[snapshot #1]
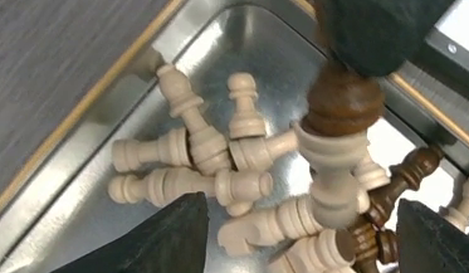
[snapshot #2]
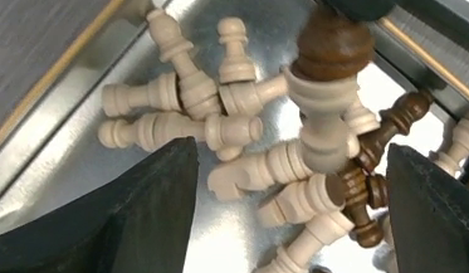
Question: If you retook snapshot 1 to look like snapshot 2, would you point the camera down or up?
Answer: down

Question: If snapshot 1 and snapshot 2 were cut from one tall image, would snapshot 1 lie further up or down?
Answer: up

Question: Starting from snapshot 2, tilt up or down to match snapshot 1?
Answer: up

